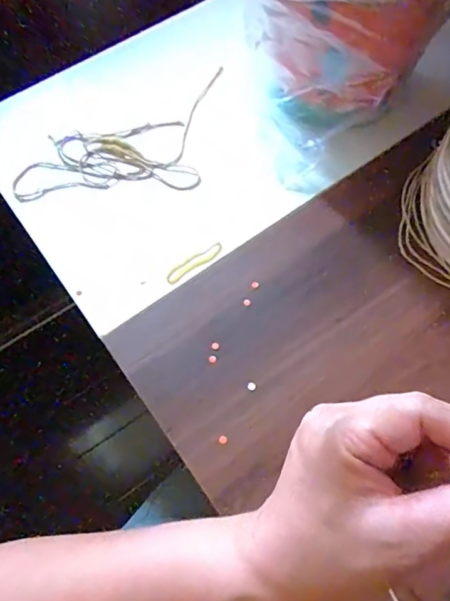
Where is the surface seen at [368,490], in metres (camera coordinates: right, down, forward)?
(0.056, 0.073, 0.183)

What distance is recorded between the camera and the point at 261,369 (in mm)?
346

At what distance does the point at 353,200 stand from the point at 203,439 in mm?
238

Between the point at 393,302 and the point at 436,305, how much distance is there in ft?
0.108

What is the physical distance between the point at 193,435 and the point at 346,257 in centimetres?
18.6

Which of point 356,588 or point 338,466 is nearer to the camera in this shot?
point 338,466

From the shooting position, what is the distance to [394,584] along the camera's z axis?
0.281m

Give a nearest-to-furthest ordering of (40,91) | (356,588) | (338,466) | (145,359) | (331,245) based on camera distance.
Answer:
(338,466) < (356,588) < (145,359) < (331,245) < (40,91)

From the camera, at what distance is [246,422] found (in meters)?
0.331

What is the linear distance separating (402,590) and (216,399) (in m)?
0.160

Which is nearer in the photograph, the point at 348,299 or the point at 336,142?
the point at 348,299

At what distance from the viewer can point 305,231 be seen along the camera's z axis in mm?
400

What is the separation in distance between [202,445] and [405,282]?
20.0 cm

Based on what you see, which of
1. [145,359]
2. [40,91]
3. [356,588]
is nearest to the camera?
[356,588]

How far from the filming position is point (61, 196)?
42.1cm

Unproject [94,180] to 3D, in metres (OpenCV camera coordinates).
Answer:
(-0.119, -0.109, 0.432)

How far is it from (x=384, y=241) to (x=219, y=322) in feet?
0.502

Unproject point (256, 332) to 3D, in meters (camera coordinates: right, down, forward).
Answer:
(0.024, 0.024, 0.358)

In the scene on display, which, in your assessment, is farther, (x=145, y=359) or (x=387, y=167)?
(x=387, y=167)

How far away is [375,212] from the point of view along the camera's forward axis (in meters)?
0.403

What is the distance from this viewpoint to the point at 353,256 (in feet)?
1.268

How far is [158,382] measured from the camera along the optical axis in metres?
0.342

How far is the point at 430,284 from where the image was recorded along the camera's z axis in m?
0.371
